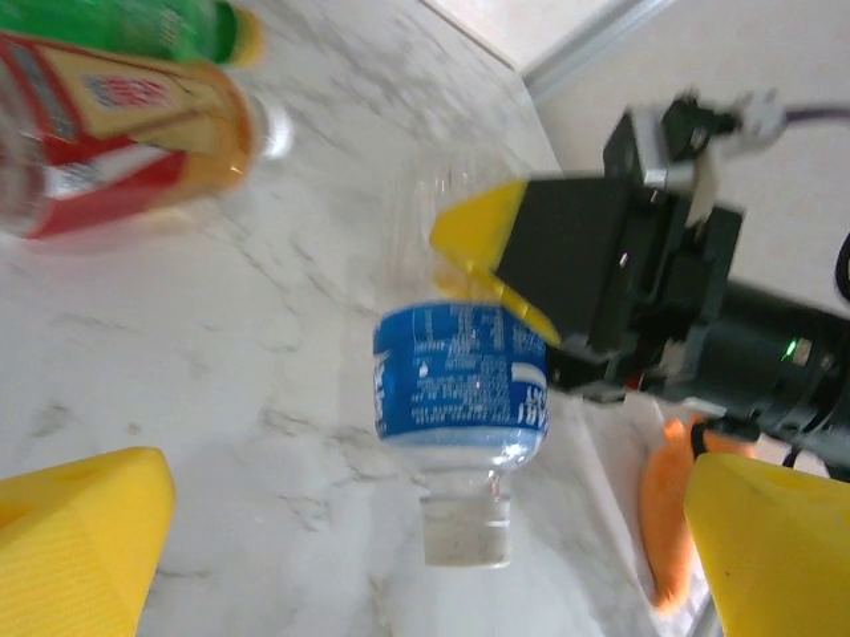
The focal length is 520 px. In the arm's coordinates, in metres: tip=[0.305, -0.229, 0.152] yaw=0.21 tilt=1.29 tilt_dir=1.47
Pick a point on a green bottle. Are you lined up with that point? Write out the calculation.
Green bottle: at (217, 32)
Going straight down, the gripper lands at: (125, 570)
Error right in the picture ≈ -0.056 m, ignoring height (the point only appears right of the landing spot because of the viewpoint)
Error up in the picture ≈ 0.229 m
Picture right, in the arm's axes = (cos(yaw), sin(yaw)) = (cos(0.21), sin(0.21)) = (0.978, 0.208)
Picture up, in the arm's axes = (-sin(yaw), cos(yaw)) = (-0.208, 0.978)
Move = error right × picture right + error up × picture up = -0.056 × (0.978, 0.208) + 0.229 × (-0.208, 0.978) = (-0.102, 0.212) m
Goal = tip + move = (0.305, -0.229) + (-0.102, 0.212) = (0.203, -0.017) m
Distance to move = √((-0.102)² + 0.212²) = 0.235 m
Lined up (within 0.02 m)? 0.235 ≥ 0.02, so no
